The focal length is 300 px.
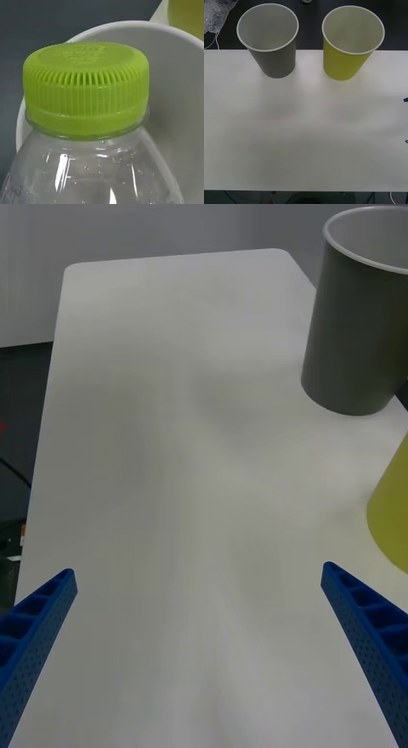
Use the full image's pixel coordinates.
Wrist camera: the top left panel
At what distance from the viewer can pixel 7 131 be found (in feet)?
4.143

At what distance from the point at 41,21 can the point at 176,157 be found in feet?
3.635

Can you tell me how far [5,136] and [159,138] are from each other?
943 millimetres

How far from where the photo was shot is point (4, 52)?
1.344 m

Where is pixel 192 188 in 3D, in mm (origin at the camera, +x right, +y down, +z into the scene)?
(100, 95, 324)

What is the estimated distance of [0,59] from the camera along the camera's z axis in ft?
4.384

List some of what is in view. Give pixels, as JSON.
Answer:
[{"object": "plastic bottle", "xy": [93, 200]}]

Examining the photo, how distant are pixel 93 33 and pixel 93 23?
1.111 meters

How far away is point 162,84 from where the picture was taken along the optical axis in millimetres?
368

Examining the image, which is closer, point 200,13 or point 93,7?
point 200,13

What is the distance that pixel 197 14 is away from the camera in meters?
0.418

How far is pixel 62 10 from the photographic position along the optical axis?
137.6 centimetres

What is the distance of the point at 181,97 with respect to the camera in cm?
36.0

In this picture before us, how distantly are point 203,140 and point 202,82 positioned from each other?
72mm

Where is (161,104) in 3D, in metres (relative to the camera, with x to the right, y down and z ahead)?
(0.081, 0.003, 0.412)

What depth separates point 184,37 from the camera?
0.920 feet
